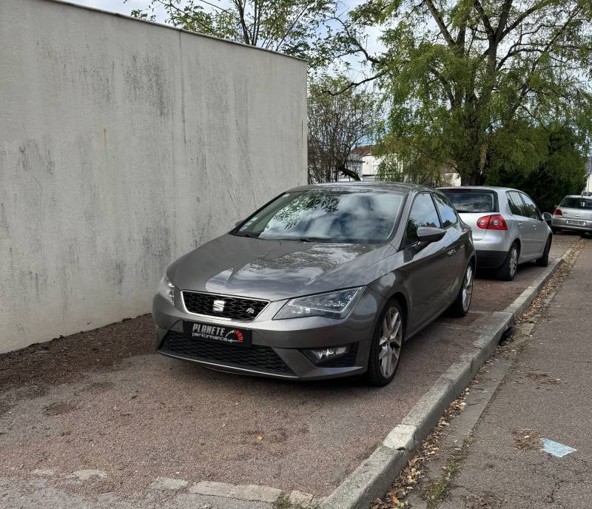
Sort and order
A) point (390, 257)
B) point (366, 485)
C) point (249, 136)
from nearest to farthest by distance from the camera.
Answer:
1. point (366, 485)
2. point (390, 257)
3. point (249, 136)

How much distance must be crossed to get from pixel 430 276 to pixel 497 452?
2.04 m

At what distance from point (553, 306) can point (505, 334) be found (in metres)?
1.99

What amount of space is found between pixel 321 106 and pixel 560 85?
14.6 m

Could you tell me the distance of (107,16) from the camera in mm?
6039

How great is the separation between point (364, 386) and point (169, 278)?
5.78 feet

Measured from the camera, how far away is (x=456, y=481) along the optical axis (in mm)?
3314

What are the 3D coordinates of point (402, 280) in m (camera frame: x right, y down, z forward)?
(0.87, 0.21, 4.71)

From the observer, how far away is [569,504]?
3.05 metres

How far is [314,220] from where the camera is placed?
5.34 m

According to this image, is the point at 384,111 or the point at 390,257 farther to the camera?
the point at 384,111

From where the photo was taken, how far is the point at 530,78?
56.6ft

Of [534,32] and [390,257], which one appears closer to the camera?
[390,257]

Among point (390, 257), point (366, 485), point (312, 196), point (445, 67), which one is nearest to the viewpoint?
point (366, 485)

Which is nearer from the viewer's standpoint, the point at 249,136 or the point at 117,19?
the point at 117,19

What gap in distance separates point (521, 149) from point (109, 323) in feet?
47.4

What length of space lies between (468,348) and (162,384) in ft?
9.41

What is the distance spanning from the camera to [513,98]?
17.3 m

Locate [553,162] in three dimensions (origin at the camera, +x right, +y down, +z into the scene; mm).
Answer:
(8670, -3106, 19609)

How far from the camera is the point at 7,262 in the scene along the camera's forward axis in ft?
17.3

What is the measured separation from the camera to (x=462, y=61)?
16.8 metres

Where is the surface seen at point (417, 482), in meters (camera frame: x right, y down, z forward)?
(0.69, 1.30, 3.31)

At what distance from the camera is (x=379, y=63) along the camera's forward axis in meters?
23.1
